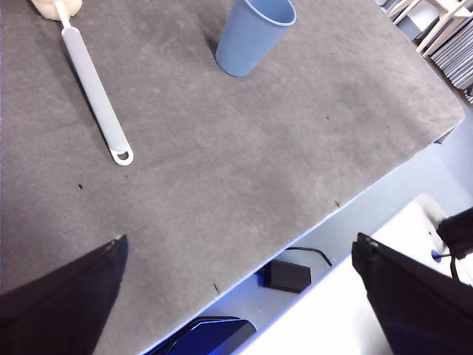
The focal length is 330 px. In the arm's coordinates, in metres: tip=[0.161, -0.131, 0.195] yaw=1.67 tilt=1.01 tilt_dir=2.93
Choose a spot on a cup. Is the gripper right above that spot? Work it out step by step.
Cup: at (256, 22)
Spot straight below the gripper: (141, 327)
Gap right in the picture ≈ 0.068 m
Gap up in the picture ≈ 0.336 m
Picture right, in the arm's axes = (cos(yaw), sin(yaw)) = (cos(1.67), sin(1.67)) = (-0.099, 0.995)
Picture up, in the arm's axes = (-sin(yaw), cos(yaw)) = (-0.995, -0.099)
Move = gap right * picture right + gap up * picture up = 0.068 * (-0.099, 0.995) + 0.336 * (-0.995, -0.099) = (-0.341, 0.034) m
Target = tip + move = (0.161, -0.131) + (-0.341, 0.034) = (-0.180, -0.097) m
Distance to move = sqrt((-0.341)^2 + 0.034^2) = 0.343 m
Lined up (within 0.02 m)? 0.343 >= 0.02, so no
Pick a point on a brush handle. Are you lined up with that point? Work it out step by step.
Brush handle: at (106, 116)
Spot straight below the gripper: (141, 327)
Gap right in the picture ≈ -0.069 m
Gap up in the picture ≈ 0.191 m
Picture right, in the arm's axes = (cos(yaw), sin(yaw)) = (cos(1.67), sin(1.67)) = (-0.099, 0.995)
Picture up, in the arm's axes = (-sin(yaw), cos(yaw)) = (-0.995, -0.099)
Move = gap right * picture right + gap up * picture up = -0.069 * (-0.099, 0.995) + 0.191 * (-0.995, -0.099) = (-0.183, -0.088) m
Target = tip + move = (0.161, -0.131) + (-0.183, -0.088) = (-0.022, -0.219) m
Distance to move = sqrt((-0.183)^2 + (-0.088)^2) = 0.203 m
Lined up (within 0.02 m)? 0.203 >= 0.02, so no
